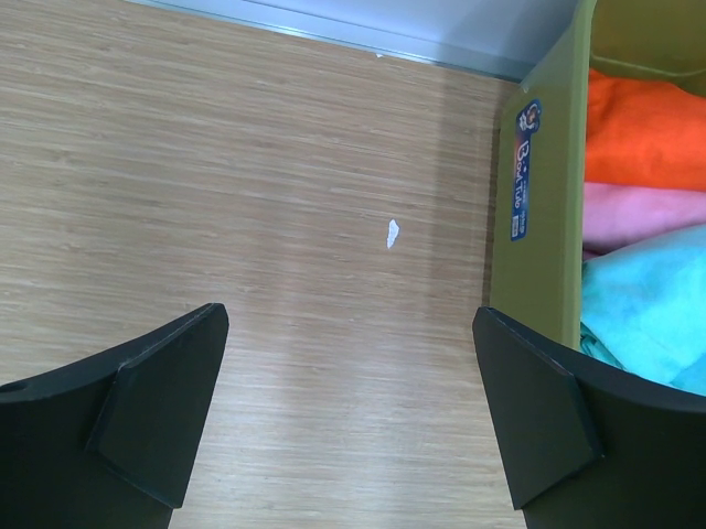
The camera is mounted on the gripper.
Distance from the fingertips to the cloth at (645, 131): 31.8 cm.
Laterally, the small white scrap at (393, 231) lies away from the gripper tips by 4.0 cm right.
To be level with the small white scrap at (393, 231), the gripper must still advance 22.0 cm.
